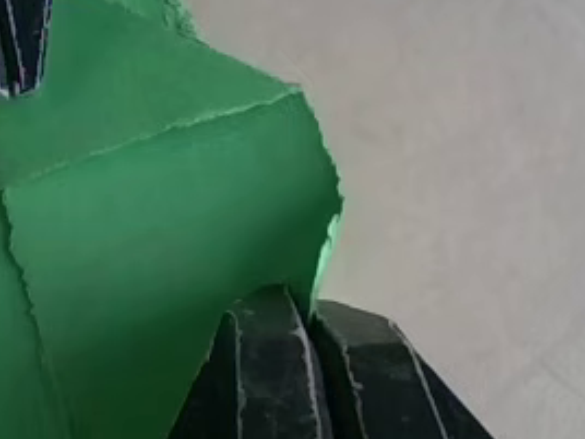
The estimated depth of the surface at [121, 234] from the camera is 10.8 cm.
Relative to the camera, the surface at [500, 337] sits at a depth of 10.9 cm.
The range from the camera to the surface at [25, 274] is 10.6 cm.
Of the pair the surface at [350, 383] and the surface at [387, 186], the one farther out is the surface at [387, 186].
Measured in 3D, the distance from the surface at [367, 228] to the surface at [500, 337] is 2.2 cm.
Relative to the camera, the surface at [36, 341] sits at a depth of 10.4 cm.
The surface at [367, 228] appears at a camera distance of 11.2 cm.
